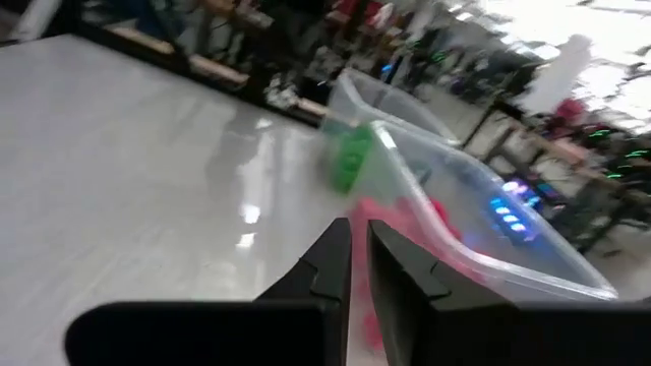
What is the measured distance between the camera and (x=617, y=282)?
9.933 feet

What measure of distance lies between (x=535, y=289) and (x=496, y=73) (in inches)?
175.16

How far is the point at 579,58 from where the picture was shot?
3.709 m

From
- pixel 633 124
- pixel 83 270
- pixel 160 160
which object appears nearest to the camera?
pixel 83 270

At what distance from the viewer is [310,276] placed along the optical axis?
0.067 metres

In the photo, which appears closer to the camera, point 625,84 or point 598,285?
point 598,285

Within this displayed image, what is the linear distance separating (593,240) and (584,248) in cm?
10.9

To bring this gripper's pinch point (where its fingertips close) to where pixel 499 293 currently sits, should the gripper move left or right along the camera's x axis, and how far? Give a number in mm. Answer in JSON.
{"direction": "right", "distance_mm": 126}

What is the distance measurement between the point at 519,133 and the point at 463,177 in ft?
11.992

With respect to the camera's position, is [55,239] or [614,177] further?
[614,177]

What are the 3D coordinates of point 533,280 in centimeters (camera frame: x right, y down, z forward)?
(15.9, 7.2, 24.7)

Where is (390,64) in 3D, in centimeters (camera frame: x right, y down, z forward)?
(101.2, -179.9, 495.0)

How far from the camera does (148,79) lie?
0.636m

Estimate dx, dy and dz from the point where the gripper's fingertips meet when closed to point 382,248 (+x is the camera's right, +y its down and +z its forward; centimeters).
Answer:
(0.5, -0.2, -2.2)

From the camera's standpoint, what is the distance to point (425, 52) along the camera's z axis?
187.25 inches

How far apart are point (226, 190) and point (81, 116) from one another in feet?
0.730

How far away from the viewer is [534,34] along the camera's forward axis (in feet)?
13.910

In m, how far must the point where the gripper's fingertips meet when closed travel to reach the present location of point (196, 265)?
0.251

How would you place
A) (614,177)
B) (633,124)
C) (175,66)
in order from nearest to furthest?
(175,66) → (614,177) → (633,124)

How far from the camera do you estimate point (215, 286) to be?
0.304m

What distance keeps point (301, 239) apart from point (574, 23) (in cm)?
505.6

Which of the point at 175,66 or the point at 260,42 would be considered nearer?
the point at 260,42

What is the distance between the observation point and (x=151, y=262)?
29.6 centimetres

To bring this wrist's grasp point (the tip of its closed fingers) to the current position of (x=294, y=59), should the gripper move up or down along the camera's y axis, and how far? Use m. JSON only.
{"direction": "up", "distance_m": 0.196}

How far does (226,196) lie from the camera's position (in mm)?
424

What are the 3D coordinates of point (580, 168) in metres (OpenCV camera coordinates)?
(2.290, -0.141, 2.902)

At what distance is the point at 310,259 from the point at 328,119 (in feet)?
2.118
